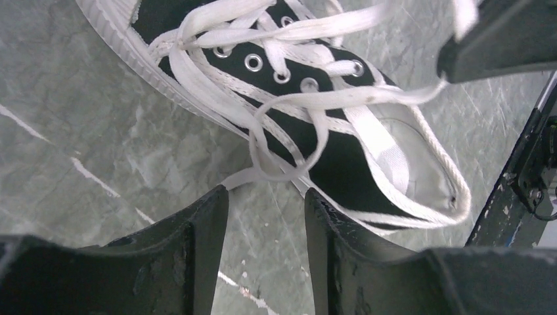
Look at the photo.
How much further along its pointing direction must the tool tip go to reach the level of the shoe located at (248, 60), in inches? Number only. 1.6
